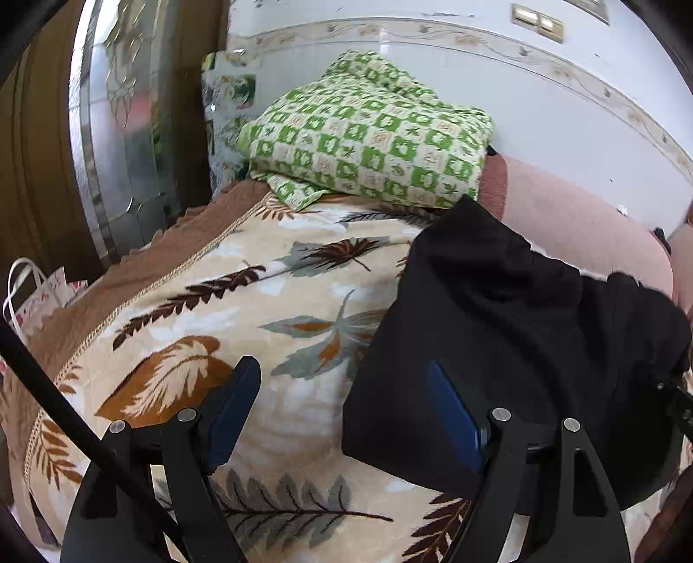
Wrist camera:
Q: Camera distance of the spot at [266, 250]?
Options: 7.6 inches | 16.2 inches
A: 16.2 inches
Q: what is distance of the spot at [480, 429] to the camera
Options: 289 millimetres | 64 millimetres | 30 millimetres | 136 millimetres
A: 64 millimetres
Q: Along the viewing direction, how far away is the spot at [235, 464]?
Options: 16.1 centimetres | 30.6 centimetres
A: 16.1 centimetres
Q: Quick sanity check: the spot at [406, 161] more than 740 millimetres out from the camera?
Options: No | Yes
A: No
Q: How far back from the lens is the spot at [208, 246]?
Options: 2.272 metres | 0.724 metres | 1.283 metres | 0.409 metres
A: 0.409 metres
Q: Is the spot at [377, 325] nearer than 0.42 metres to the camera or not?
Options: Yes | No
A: Yes
